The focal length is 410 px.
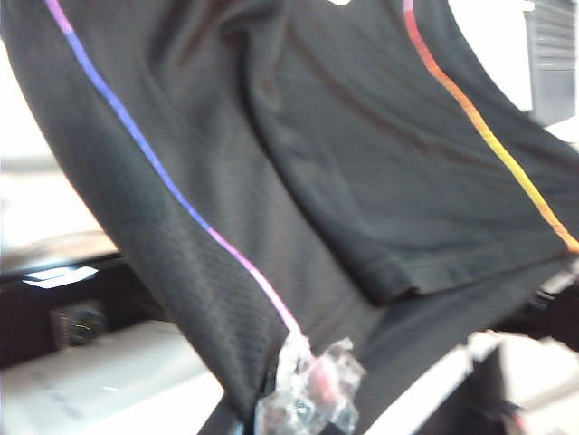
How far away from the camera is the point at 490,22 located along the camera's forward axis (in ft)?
1.764

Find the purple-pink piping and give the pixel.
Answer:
(182, 200)

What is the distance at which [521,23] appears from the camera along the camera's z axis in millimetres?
627

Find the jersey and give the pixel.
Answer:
[362, 181]
